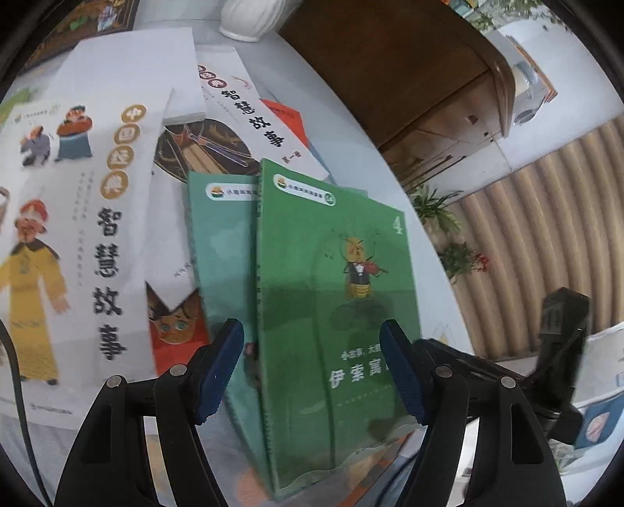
Which of these is closer to the viewer: the green book at 335,312 or the teal-green book at 218,249?
a: the green book
b: the teal-green book
b: the teal-green book

Can you tell me whether the spot at pixel 258,457 or the spot at pixel 336,167 is closer to the camera?
a: the spot at pixel 258,457
b: the spot at pixel 336,167
a: the spot at pixel 258,457

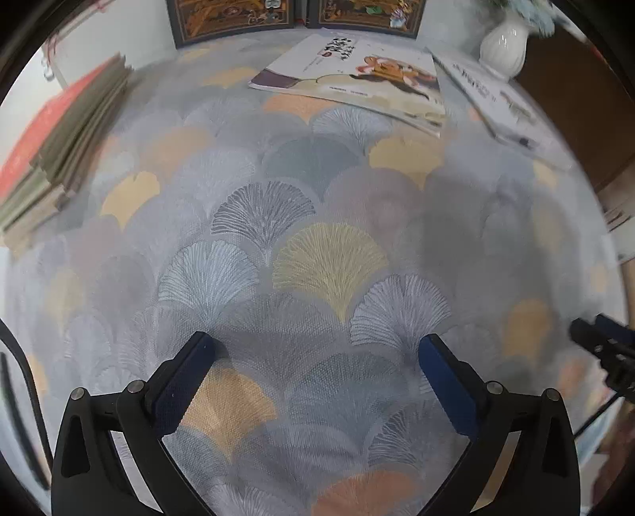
Which of these is closer to the viewer: the spot at pixel 374,58 or the spot at pixel 324,383?
a: the spot at pixel 374,58
b: the spot at pixel 324,383
b: the spot at pixel 324,383

Can you tell me whether the spot at pixel 253,370 or the spot at pixel 376,222 is closer to the camera?
a: the spot at pixel 253,370
b: the spot at pixel 376,222
a: the spot at pixel 253,370

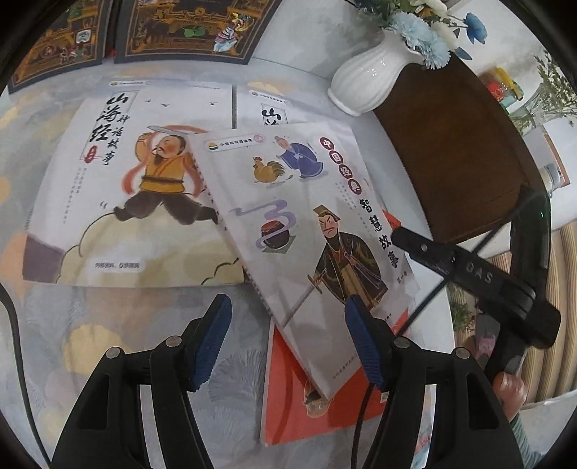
Which of these is closer to the viewer: the spot at pixel 237,89 or the red book at 307,408?
a: the red book at 307,408
b: the spot at pixel 237,89
a: the red book at 307,408

Can you tell me whether the spot at pixel 111,322 or the spot at pixel 468,194 is closer to the camera?
a: the spot at pixel 468,194
b: the spot at pixel 111,322
b: the spot at pixel 111,322

